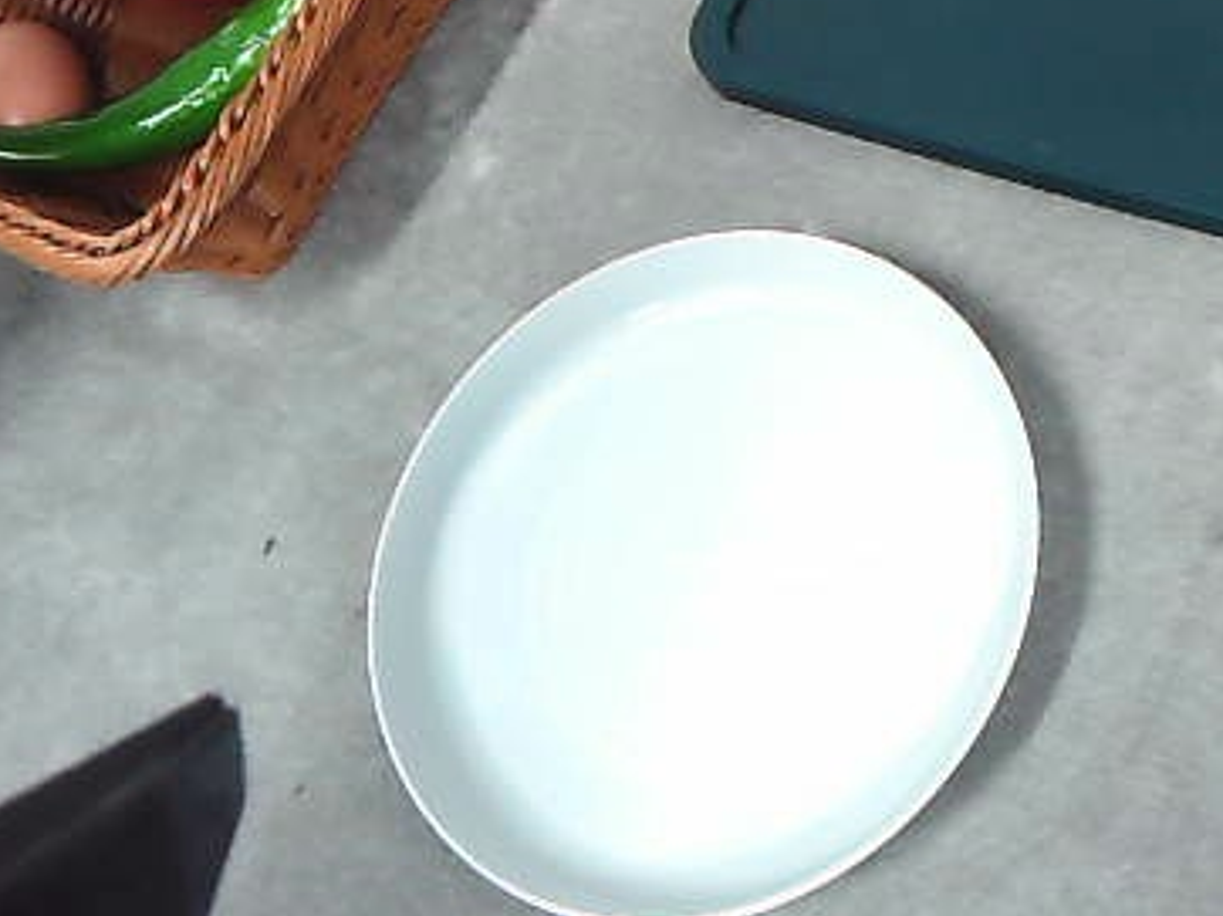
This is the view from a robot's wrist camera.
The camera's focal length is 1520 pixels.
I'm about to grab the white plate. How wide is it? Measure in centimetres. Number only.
18.7
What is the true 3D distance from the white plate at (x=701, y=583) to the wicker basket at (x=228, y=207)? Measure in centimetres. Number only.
19.1
